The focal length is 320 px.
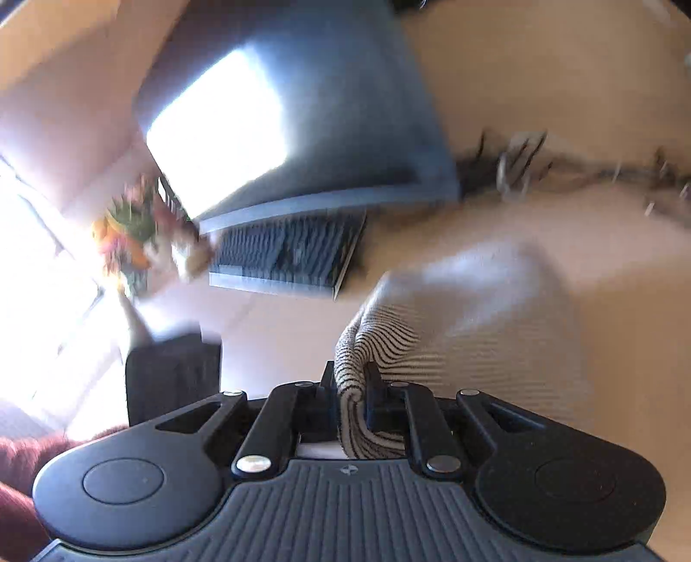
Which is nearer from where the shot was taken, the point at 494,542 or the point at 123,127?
the point at 494,542

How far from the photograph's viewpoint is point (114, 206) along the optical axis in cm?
106.3

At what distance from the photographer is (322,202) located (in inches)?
18.15

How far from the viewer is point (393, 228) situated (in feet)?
1.633

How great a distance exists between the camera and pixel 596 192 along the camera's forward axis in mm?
329

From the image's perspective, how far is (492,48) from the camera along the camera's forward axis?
0.325m

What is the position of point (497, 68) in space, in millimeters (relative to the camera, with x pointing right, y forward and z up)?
(208, 347, 317)

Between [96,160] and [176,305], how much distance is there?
110.2 cm

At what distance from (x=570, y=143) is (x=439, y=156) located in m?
0.254

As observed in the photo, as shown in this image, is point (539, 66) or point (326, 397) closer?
point (326, 397)

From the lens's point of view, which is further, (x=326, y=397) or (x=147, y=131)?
(x=147, y=131)

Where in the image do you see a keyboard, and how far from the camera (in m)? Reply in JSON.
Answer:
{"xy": [289, 255], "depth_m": 0.521}

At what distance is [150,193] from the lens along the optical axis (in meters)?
1.174

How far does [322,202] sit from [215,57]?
0.936 feet

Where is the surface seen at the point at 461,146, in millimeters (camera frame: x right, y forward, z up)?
(184, 485, 243)

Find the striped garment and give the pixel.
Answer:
(467, 311)

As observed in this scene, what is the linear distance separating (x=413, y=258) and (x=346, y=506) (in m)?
0.394

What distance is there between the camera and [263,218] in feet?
1.938

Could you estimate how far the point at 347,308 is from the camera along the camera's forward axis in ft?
1.366
